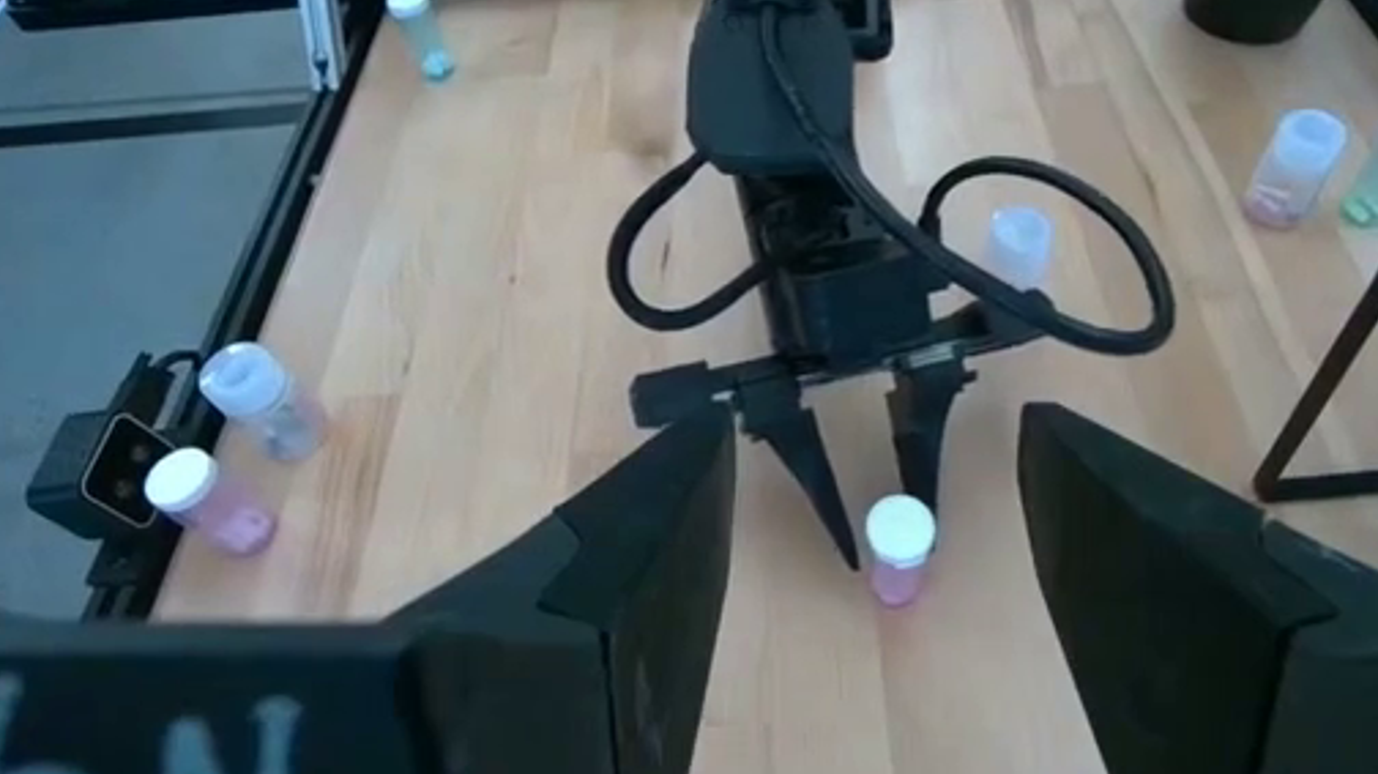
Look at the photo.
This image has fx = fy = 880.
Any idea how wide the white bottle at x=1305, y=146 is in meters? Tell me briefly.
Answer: 0.035 m or so.
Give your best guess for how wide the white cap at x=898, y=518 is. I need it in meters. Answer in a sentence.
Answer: It's about 0.026 m across.
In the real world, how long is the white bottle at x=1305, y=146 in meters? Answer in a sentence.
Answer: That's around 0.067 m.
